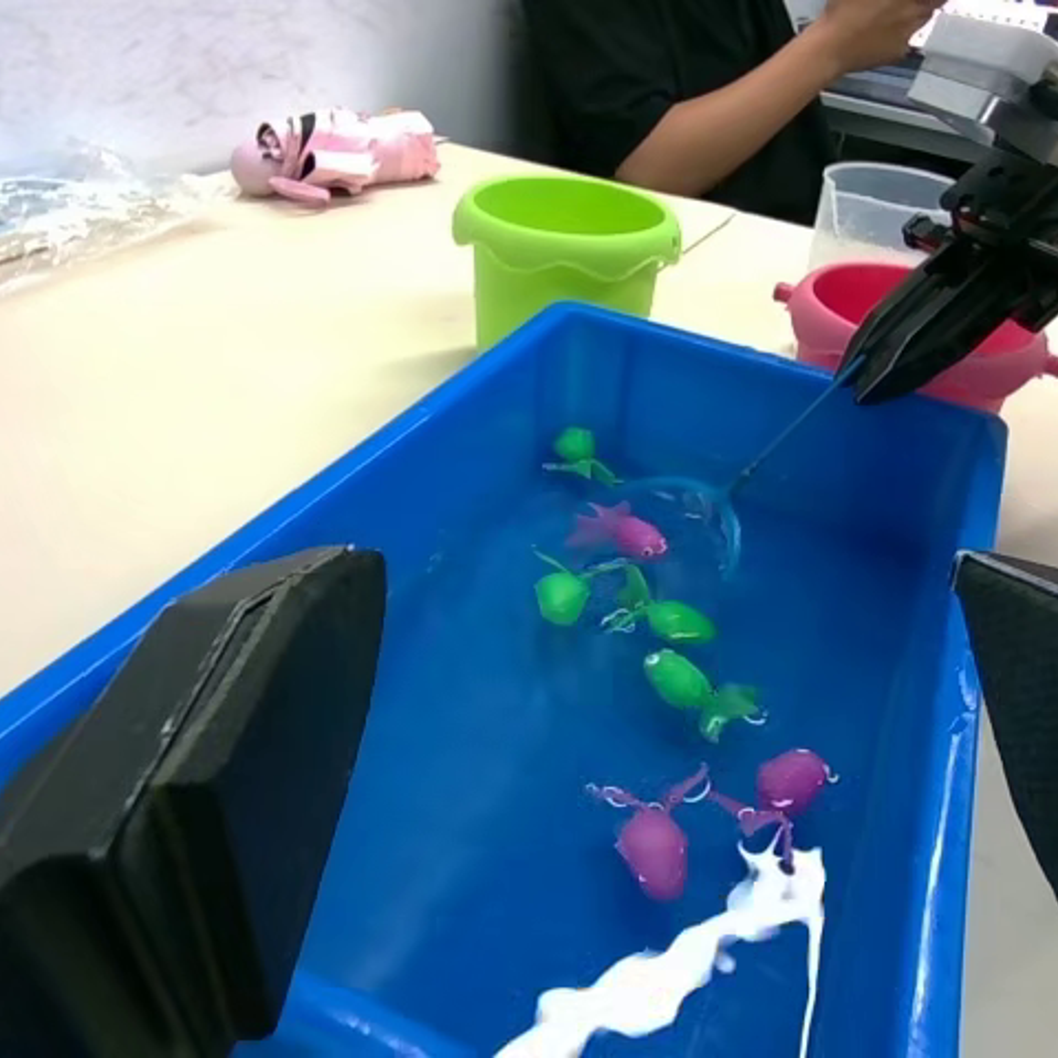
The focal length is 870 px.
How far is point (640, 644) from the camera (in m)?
0.303
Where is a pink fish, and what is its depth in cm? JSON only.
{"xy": [616, 527], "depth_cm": 34.9}
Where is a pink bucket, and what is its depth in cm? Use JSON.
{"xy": [827, 314], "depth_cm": 37.4}
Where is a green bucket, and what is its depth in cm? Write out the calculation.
Position in the image: (552, 236)
Opposite edges: (474, 267), (677, 224)
Span in pixels = sqrt((677 - 474)^2 + (267 - 224)^2) = 208 px
Actual span ≈ 11.0 cm
Depth = focal length * actual span / span in pixels = 870 * 11.0 / 208 = 46.0 cm
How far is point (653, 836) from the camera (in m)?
0.225
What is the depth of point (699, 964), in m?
0.212
